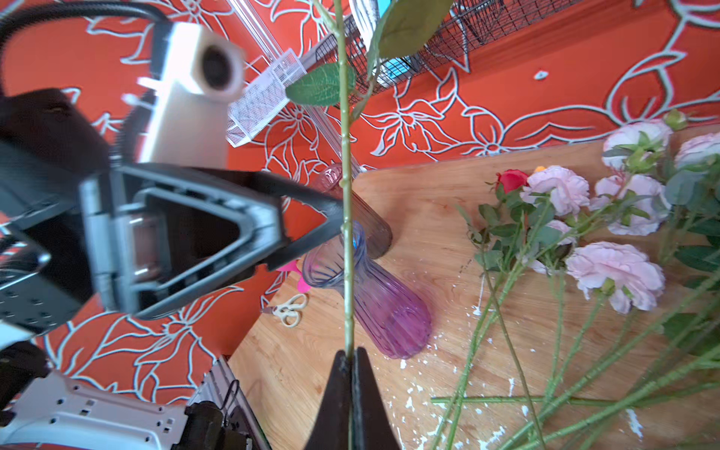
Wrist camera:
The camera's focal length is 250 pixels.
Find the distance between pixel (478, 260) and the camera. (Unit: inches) It's roughly 17.5 in from the lens.
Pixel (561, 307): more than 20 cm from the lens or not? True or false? True
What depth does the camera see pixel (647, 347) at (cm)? Estimated at 26.9 cm.
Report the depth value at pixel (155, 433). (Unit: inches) 14.0 in or so.
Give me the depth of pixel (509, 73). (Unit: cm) Estimated at 48.9 cm.
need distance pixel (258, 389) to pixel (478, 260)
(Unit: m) 0.530 m or so.
